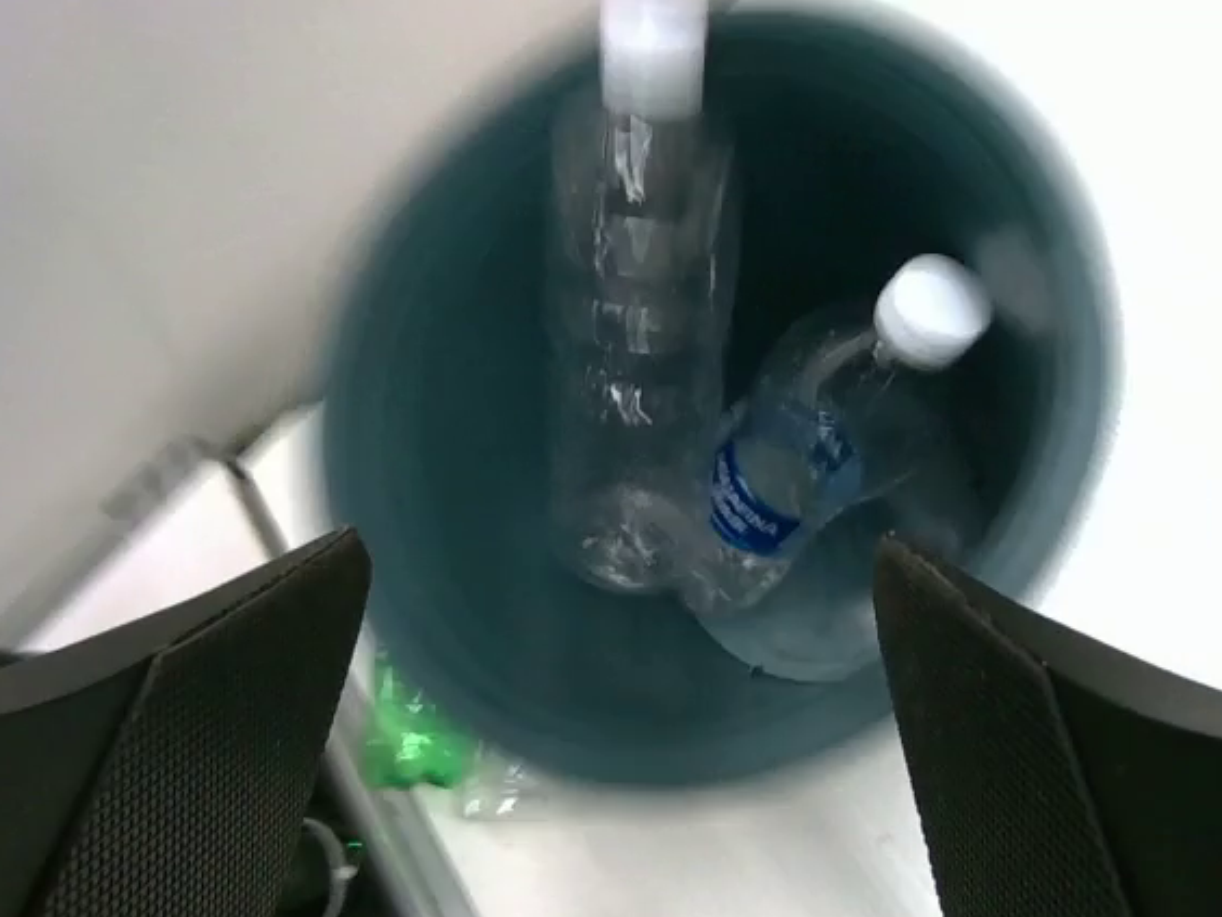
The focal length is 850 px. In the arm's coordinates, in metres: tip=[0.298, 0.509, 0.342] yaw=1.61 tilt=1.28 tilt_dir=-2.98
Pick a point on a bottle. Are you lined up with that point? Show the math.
Bottle: pixel (640, 280)
Spot straight below the gripper: (876, 702)
Gap right in the image: about -0.040 m
Gap up in the image: about 0.126 m
Image right, in the arm's axes = (cos(yaw), sin(yaw)) = (cos(1.61), sin(1.61)) = (-0.039, 0.999)
Image up, in the arm's axes = (-sin(yaw), cos(yaw)) = (-0.999, -0.039)
Move = gap right * image right + gap up * image up = -0.040 * (-0.039, 0.999) + 0.126 * (-0.999, -0.039) = (-0.124, -0.045) m
Goal = tip + move = (0.298, 0.509) + (-0.124, -0.045) = (0.174, 0.464) m
Distance to move = sqrt((-0.124)^2 + (-0.045)^2) = 0.132 m
Lined up (within 0.02 m)? 0.132 >= 0.02, so no
